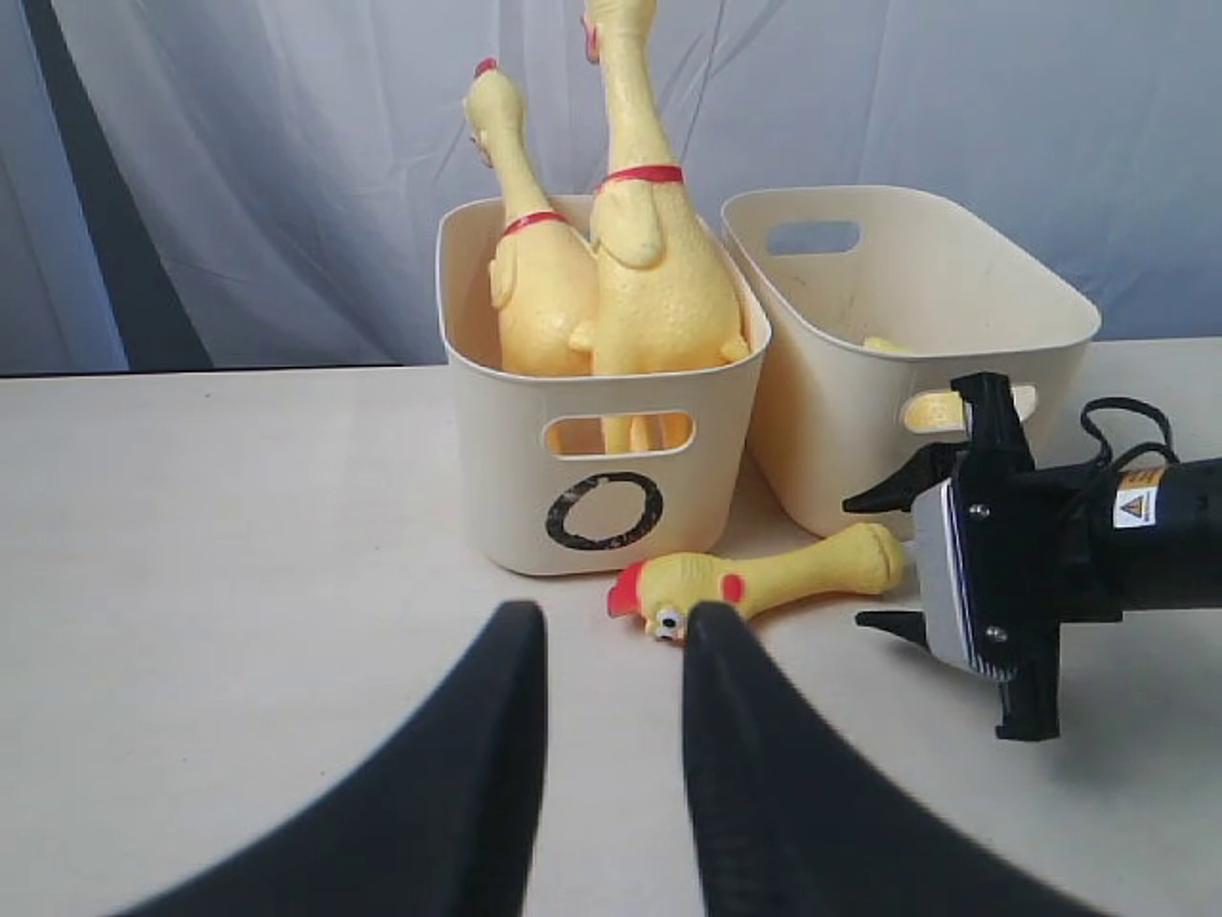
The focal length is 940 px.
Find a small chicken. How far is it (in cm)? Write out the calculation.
Location: (860, 562)
Edge pixels: (610, 613), (898, 544)
Span in pixels = sqrt((898 - 610)^2 + (613 - 544)^2) = 296 px
Real span: about 16.7 cm
Distance from the camera = focal length * real span / span in pixels = 940 * 16.7 / 296 = 53.0 cm
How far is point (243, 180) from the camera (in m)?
0.885
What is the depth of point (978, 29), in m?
0.784
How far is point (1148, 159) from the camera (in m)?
0.859
